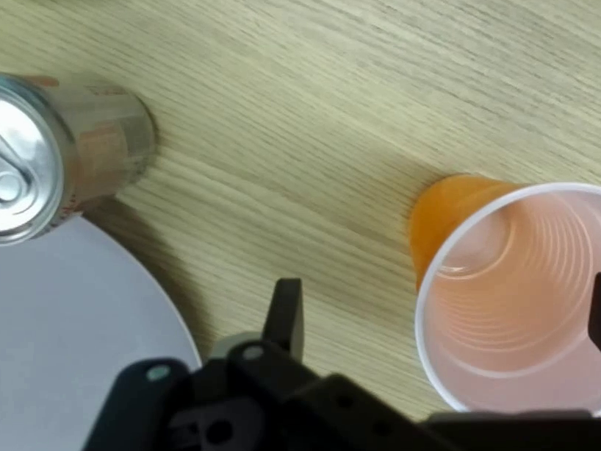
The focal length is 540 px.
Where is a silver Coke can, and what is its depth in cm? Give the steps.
Location: (13, 147)
Edges: (14, 242), (23, 76)
Apparent size = √((23 - 14)² + (242 - 76)²) = 166 px
Real size ≈ 5.4 cm
Distance from the camera = focal length × real size / apparent size = 540 × 5.4 / 166 = 17.6 cm
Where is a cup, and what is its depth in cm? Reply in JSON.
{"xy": [516, 243], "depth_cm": 29.0}
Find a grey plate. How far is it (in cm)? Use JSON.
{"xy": [13, 325], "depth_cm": 28.8}
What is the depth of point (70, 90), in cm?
19.4
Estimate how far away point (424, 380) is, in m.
0.322
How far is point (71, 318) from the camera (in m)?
0.289
